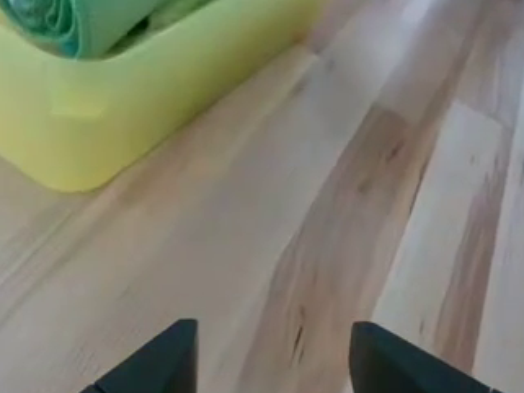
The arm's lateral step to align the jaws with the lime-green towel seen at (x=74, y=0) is 6.7 cm to the left.
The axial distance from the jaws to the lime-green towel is 10.7 cm.
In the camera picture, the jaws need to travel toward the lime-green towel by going up.
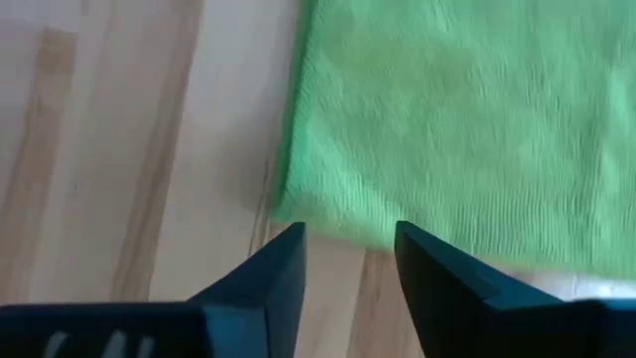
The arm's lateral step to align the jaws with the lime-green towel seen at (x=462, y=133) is 5.6 cm to the right.
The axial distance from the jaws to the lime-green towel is 5.6 cm.
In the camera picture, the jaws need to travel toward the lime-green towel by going up.
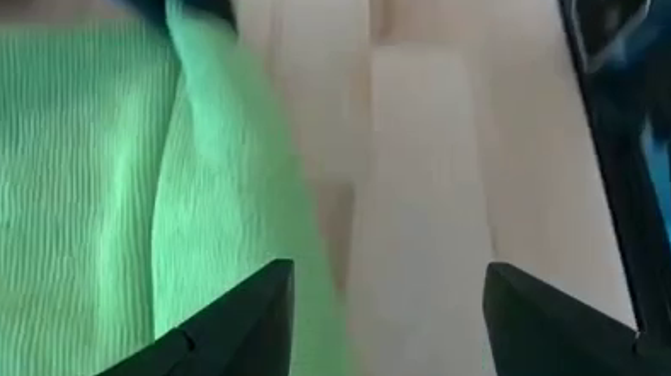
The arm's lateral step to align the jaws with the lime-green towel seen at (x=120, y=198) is 9.2 cm to the left.
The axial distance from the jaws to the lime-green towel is 8.6 cm.
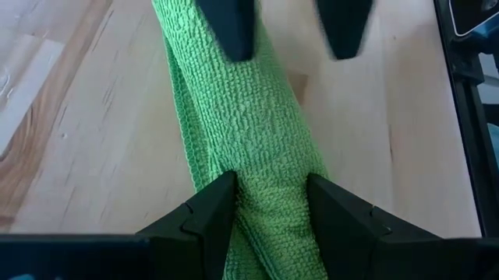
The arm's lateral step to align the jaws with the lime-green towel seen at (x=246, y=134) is 1.2 cm to the left.
